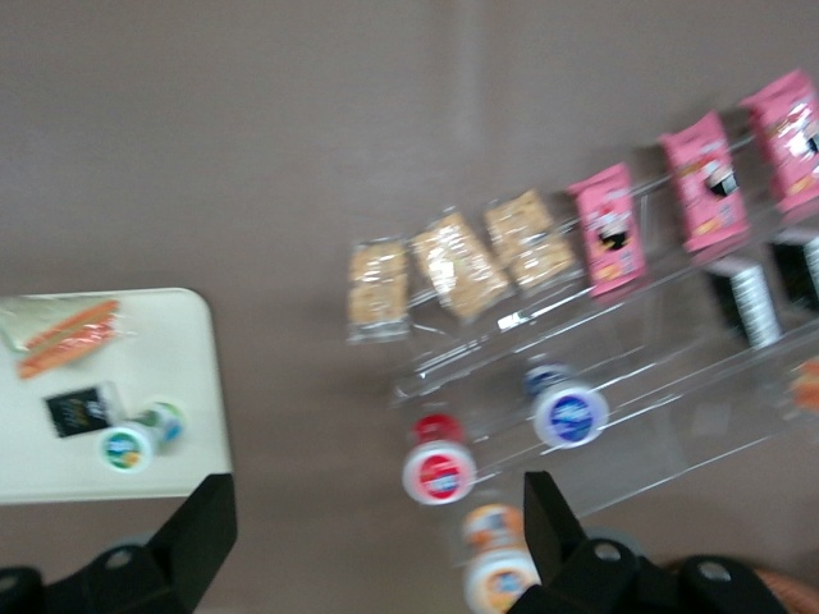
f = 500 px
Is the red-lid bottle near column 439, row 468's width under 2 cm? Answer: Nope
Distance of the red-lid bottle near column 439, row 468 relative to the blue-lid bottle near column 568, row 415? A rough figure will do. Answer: Around 12 cm
